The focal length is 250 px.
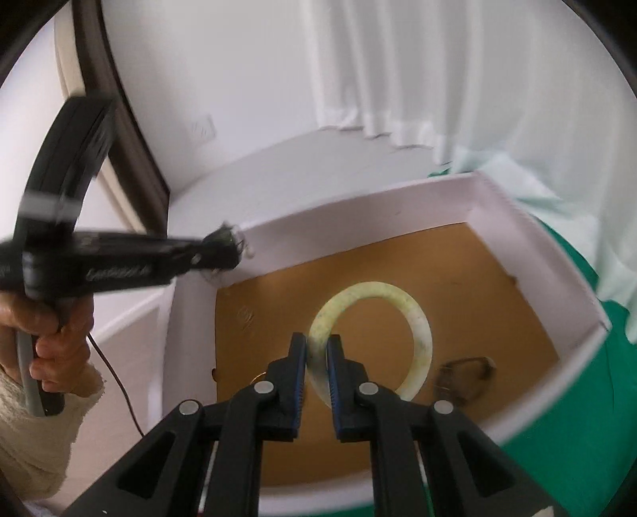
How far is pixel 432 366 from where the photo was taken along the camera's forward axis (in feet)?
0.76

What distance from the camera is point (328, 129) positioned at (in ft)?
2.63

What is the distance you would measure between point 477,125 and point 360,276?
0.40m

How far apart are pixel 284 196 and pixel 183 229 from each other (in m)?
0.27

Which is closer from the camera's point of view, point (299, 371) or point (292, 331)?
point (299, 371)

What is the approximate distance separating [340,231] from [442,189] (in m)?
0.16

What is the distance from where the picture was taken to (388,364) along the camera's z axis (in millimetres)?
237

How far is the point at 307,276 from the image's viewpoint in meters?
0.35

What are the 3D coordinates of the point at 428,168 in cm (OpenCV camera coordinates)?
(27.7, -25.6, 51.2)

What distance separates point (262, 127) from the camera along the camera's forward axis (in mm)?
752

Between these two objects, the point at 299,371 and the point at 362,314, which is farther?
the point at 362,314

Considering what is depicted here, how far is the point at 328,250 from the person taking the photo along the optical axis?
34.3 centimetres

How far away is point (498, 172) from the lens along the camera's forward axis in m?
0.37

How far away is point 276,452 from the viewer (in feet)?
0.66

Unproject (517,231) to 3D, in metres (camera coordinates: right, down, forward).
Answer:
(0.255, -0.052, 0.227)

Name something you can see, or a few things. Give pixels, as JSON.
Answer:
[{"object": "bench", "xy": [577, 437]}, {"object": "pale yellow-green stone bangle", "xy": [418, 318]}]

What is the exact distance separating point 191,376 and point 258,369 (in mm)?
87
